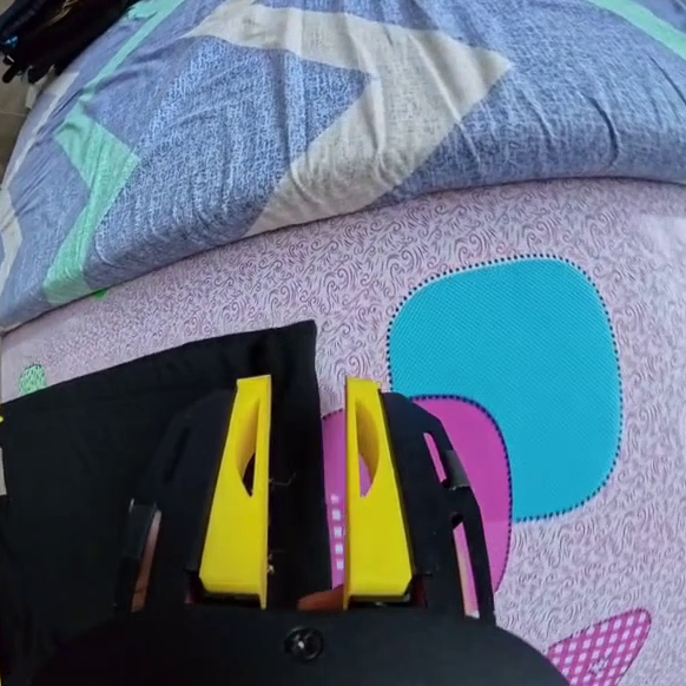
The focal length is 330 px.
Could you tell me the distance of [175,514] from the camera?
2.44 inches

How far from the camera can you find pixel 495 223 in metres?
0.213

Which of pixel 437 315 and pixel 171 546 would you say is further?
pixel 437 315

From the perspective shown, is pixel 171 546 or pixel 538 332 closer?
pixel 171 546

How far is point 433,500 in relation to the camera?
0.241ft

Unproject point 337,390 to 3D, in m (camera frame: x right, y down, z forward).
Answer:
(-0.004, 0.034, 0.238)

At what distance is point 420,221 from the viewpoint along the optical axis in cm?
23.0

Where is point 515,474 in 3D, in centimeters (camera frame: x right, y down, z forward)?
(11.4, 8.0, 18.9)

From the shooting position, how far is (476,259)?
214mm

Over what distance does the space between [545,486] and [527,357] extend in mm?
83

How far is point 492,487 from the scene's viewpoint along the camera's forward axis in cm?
19.2

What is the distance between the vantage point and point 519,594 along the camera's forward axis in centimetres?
17.2

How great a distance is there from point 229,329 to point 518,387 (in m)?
0.218

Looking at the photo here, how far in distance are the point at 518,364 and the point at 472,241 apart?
0.286ft

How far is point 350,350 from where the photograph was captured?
232 mm

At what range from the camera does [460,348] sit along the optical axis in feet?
0.690

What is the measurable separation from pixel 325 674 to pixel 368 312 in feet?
0.692

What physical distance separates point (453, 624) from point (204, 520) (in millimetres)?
55

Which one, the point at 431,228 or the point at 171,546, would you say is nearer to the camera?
the point at 171,546

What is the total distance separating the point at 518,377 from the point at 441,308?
67 mm

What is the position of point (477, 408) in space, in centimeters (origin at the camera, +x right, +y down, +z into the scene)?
(8.7, 4.0, 20.2)
